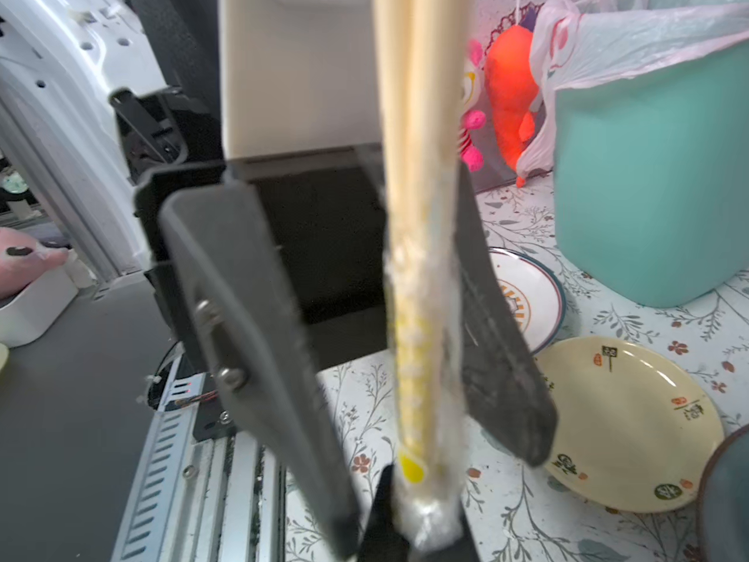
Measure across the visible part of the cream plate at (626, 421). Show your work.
Real span ≈ 14.4 cm
Edge pixels: (626, 341), (638, 513)
Span in pixels = √((638 - 626)² + (513 - 341)²) = 172 px
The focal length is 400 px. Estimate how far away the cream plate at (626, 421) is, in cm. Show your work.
Depth = focal length × real span / span in pixels = 400 × 14.4 / 172 = 33.5 cm
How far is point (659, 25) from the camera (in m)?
0.283
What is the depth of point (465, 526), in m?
0.076
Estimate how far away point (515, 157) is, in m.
0.686
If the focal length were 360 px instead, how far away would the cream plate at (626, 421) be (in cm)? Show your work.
Depth = focal length × real span / span in pixels = 360 × 14.4 / 172 = 30.1 cm
